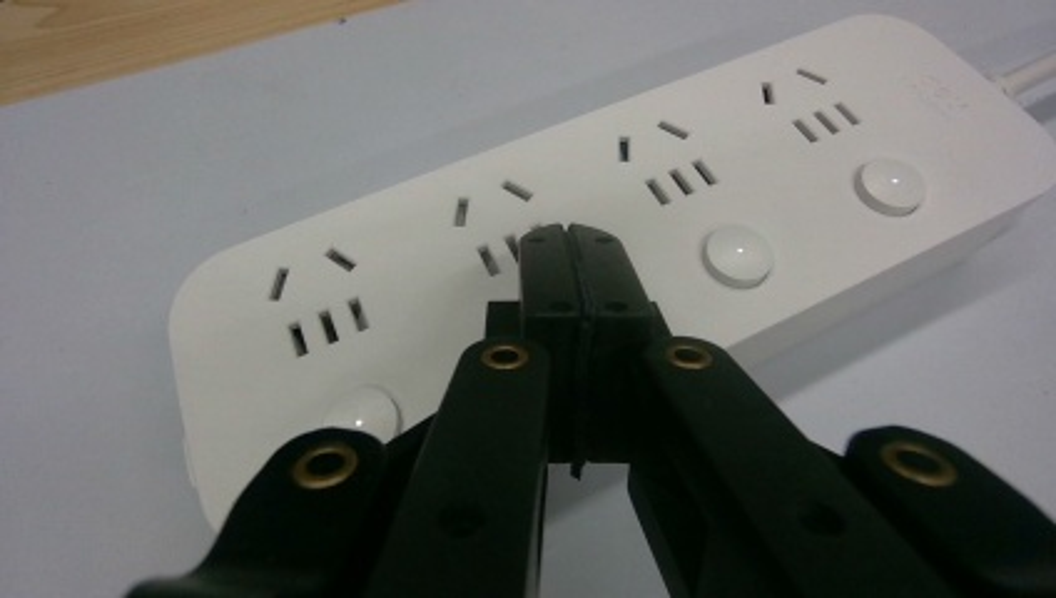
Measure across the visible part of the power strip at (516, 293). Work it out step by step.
Physical size: about 19.7 cm
Edge pixels: (186, 414), (1019, 111)
Size in the image = sqrt((1019 - 186)^2 + (414 - 111)^2) = 886 px
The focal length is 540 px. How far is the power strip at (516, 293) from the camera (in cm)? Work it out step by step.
Depth = focal length * physical size / size in the image = 540 * 19.7 / 886 = 12.0 cm
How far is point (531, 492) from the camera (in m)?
0.055
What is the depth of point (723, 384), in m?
0.072
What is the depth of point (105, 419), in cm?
13.3
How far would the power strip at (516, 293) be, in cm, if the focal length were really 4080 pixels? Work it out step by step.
Depth = focal length * physical size / size in the image = 4080 * 19.7 / 886 = 90.7 cm
